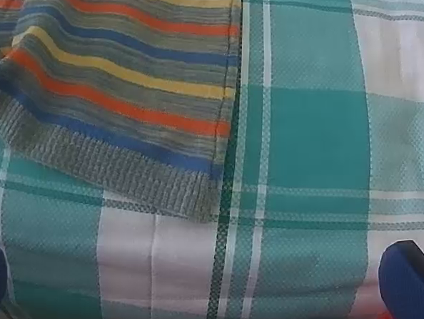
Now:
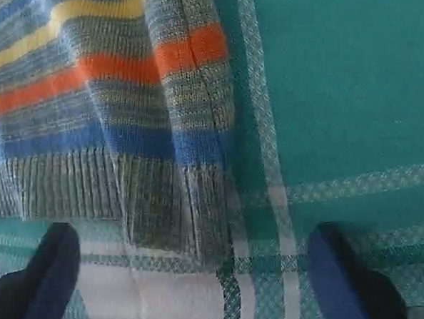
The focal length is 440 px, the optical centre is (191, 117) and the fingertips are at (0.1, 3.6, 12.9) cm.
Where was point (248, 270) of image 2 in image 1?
[236, 223]
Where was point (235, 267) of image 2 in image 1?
[230, 220]
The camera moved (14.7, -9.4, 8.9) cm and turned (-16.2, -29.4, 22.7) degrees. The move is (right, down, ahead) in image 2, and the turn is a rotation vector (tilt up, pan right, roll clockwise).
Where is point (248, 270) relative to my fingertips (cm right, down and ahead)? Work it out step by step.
Match in image 1: (236, 223)
Lens distortion: small
Corrected for the turn = (236, 223) rotated by (16.2, 29.4, -22.7) degrees = (515, 24)
Shift in x = 515 - 248 = 267 px
Pixels from centre = 515 - 191 = 324 px
Depth = (focal length * move right - pixels from centre * move ahead) / shift = (440 * 14.7 - 324 * 8.9) / 267 = (6468 - 2883.6) / 267 = 3584.4 / 267 = 13.4 cm
Right of the camera ~ 1.8 cm
Down from the camera ~ 4.9 cm
From the fingertips = (right, down, depth) - fingertips = (1.8, 4.9, 13.4) - (0.1, 3.6, 12.9) = (1.7, 1.3, 0.5) cm
Would the fingertips close on that exact spot? maybe
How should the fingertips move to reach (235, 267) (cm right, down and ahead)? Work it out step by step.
Match in image 1: (230, 220)
Lens distortion: small
Corrected for the turn = (230, 220) rotated by (16.2, 29.4, -22.7) degrees = (505, 23)
Shift in x = 505 - 235 = 270 px
Pixels from centre = 505 - 191 = 314 px
Depth = (focal length * move right - pixels from centre * move ahead) / shift = (440 * 14.7 - 314 * 8.9) / 270 = (6468 - 2794.6) / 270 = 3673.4 / 270 = 13.6 cm
Right of the camera ~ 1.4 cm
Down from the camera ~ 4.8 cm
From the fingertips = (right, down, depth) - fingertips = (1.4, 4.8, 13.6) - (0.1, 3.6, 12.9) = (1.3, 1.2, 0.7) cm
Would the fingertips close on that exact spot? maybe
